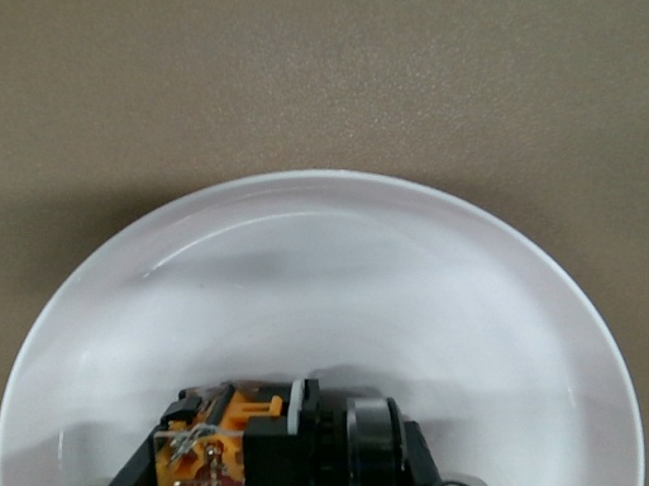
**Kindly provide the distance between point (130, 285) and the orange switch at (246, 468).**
~6.0 cm

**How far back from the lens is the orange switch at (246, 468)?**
~12.2 cm

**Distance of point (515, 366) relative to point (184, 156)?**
~11.7 cm

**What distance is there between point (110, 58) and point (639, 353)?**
~18.2 cm

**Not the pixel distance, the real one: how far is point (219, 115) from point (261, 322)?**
~6.1 cm

